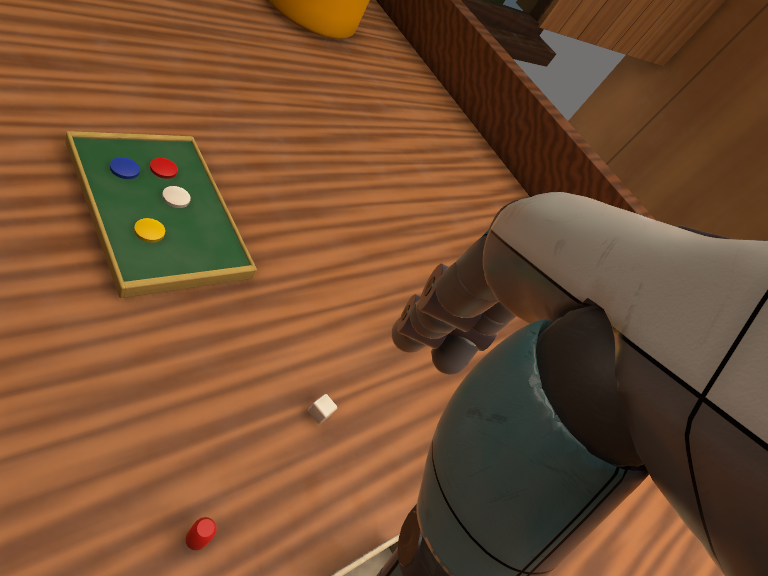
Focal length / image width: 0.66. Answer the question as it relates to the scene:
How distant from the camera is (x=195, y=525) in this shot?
0.342 meters

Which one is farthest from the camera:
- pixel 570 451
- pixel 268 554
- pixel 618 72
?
pixel 618 72

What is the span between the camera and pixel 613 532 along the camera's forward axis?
1.775ft

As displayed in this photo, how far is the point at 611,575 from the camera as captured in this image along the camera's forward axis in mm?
507

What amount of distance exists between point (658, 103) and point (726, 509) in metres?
2.758

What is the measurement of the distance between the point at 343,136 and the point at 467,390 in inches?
27.15

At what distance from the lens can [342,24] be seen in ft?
2.917

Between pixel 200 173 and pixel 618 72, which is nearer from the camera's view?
pixel 200 173

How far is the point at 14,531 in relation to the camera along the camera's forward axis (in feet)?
1.037

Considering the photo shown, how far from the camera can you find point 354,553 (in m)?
0.404

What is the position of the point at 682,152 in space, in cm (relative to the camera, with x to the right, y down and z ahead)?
(134.9, -61.2, 233.4)

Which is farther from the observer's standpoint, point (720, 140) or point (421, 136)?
point (720, 140)

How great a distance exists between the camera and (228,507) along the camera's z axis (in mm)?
381

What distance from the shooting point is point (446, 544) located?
4.26 inches

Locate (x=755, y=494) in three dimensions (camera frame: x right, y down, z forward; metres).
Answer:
(0.045, 0.025, 0.062)

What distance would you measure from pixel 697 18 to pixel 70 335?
2597 millimetres

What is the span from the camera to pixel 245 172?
1.985 feet

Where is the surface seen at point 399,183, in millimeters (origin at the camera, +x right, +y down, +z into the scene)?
(22, -150, 744)

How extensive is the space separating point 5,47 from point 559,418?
68.4cm

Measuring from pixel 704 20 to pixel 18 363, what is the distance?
2701 mm

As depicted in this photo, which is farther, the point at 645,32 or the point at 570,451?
the point at 645,32

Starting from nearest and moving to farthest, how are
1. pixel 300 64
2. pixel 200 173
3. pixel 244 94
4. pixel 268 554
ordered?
1. pixel 268 554
2. pixel 200 173
3. pixel 244 94
4. pixel 300 64

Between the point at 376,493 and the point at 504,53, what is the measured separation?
80.9 cm
